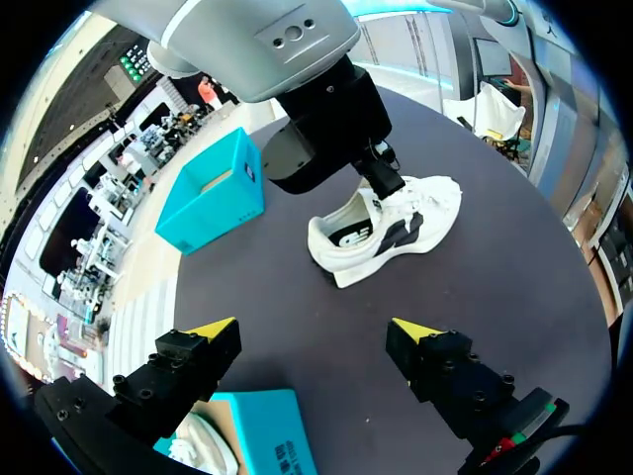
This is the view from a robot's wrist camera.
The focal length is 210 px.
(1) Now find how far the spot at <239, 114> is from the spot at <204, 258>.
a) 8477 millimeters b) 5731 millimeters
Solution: b)
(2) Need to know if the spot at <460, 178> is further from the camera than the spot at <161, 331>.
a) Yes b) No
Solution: b)
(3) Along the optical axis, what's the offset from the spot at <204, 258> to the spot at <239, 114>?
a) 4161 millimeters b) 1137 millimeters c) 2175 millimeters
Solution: a)
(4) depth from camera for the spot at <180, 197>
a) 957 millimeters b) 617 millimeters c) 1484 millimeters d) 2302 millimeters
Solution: b)
